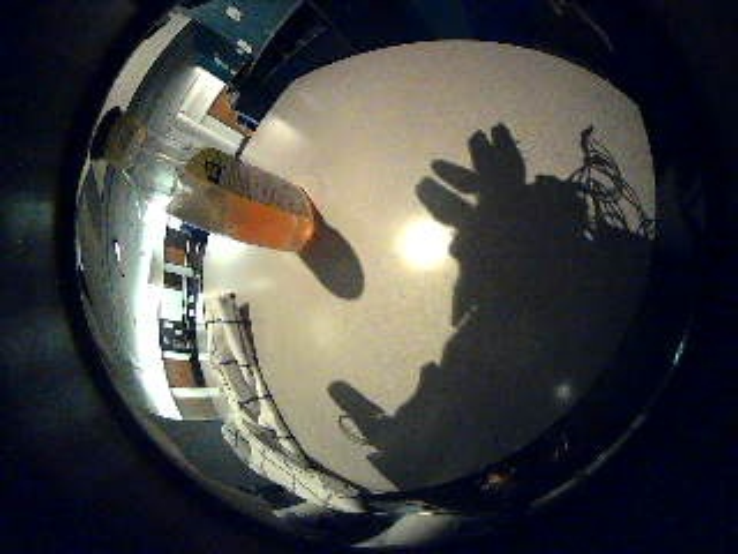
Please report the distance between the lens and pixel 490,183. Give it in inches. approximately 3.3 inches
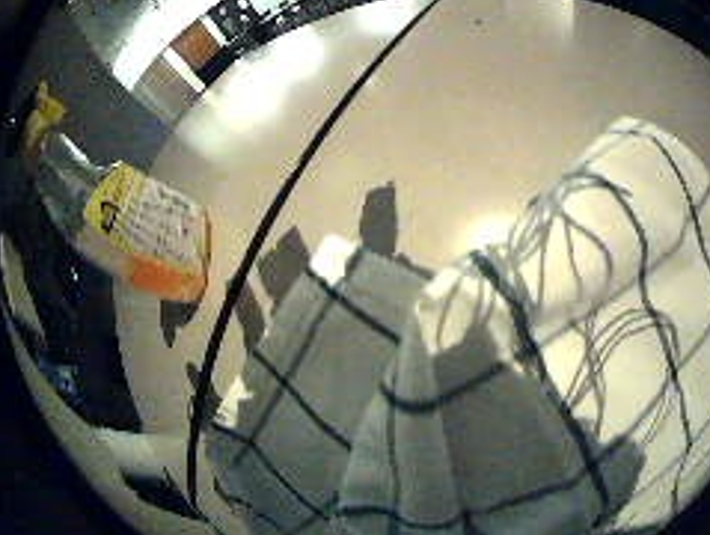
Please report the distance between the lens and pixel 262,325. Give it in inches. approximately 5.1 inches
